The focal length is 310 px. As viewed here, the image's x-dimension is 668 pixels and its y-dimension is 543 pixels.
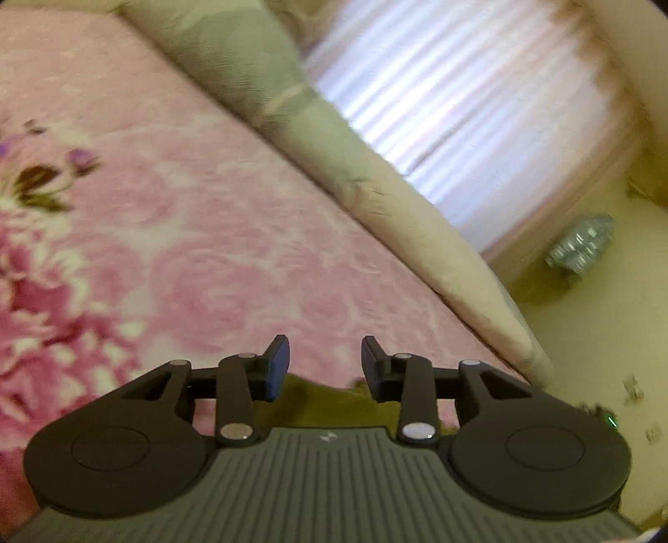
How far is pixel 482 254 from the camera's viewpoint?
6.221 ft

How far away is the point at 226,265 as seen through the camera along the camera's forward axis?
0.960ft

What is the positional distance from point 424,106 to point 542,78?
0.872 metres

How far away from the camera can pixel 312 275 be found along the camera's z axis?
0.404m

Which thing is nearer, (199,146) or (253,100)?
(199,146)

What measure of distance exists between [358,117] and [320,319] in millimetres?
1532

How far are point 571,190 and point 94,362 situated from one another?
96.87 inches

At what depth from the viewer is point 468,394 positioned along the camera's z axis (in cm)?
7.6

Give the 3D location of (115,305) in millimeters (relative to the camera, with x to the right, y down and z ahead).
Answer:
(-142, 24, 175)

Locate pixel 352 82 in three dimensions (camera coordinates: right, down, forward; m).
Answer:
(0.136, -1.011, 1.481)

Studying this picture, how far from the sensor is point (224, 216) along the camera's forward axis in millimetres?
341

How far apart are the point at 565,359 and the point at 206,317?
231.3 centimetres

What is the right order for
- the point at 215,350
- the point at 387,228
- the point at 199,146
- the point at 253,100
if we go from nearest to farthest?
the point at 215,350 < the point at 199,146 < the point at 253,100 < the point at 387,228

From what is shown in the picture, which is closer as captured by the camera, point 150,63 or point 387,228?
point 150,63

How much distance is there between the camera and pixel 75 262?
0.542 feet

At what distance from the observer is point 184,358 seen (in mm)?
194

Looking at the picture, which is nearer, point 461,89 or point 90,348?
point 90,348

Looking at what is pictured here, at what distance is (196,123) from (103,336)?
1.344 feet

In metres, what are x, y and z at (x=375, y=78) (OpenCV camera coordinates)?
(0.265, -1.035, 1.461)

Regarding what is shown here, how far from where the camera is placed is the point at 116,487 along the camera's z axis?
3.7 cm

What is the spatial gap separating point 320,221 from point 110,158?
14.57 inches

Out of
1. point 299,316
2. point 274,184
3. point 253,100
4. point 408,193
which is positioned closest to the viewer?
point 299,316

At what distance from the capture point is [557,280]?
6.255 ft
